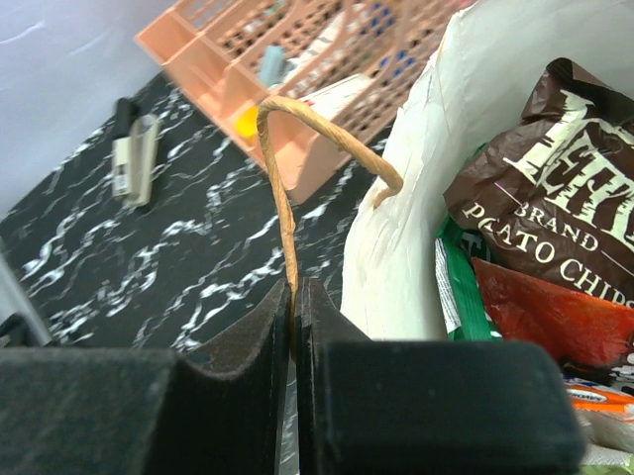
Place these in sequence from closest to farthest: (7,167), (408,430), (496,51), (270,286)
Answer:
(408,430) → (270,286) → (496,51) → (7,167)

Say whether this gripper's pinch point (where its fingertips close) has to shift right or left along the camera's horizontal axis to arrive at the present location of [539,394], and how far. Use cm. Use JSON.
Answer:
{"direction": "right", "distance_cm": 2.6}

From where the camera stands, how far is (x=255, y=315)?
0.102m

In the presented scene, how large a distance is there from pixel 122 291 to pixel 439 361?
21.34 inches

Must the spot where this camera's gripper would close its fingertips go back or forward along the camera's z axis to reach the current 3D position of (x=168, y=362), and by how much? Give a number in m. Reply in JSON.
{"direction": "back", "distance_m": 0.113}

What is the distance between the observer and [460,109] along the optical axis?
7.98 inches

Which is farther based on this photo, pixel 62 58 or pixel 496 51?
pixel 62 58

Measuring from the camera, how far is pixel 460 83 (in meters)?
0.194

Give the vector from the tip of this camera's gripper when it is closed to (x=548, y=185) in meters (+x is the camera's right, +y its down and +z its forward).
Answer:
(0.125, -0.045, 0.047)

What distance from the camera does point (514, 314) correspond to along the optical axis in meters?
0.206

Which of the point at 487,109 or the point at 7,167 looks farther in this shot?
the point at 7,167

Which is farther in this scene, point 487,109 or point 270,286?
point 487,109

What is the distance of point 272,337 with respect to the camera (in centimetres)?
9.4

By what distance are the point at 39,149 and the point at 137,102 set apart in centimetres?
16.8

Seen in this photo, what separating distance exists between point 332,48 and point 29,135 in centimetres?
47.7

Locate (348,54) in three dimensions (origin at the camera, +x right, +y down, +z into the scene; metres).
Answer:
(0.038, -0.234, 0.487)

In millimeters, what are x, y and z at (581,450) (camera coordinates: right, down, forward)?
(20, 16, 29)

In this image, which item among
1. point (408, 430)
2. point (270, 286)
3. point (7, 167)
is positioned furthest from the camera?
point (7, 167)

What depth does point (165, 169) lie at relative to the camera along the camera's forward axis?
1.828 ft

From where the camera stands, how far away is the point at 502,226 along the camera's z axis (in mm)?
195

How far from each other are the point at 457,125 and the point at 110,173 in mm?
536

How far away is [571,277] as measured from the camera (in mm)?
190

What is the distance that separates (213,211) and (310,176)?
0.478ft

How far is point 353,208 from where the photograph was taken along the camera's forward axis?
1.553 ft

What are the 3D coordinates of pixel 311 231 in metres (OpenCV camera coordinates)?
(-0.008, -0.012, 0.475)

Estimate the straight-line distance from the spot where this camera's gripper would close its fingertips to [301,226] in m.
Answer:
0.333

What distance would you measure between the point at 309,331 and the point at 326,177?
1.340 ft
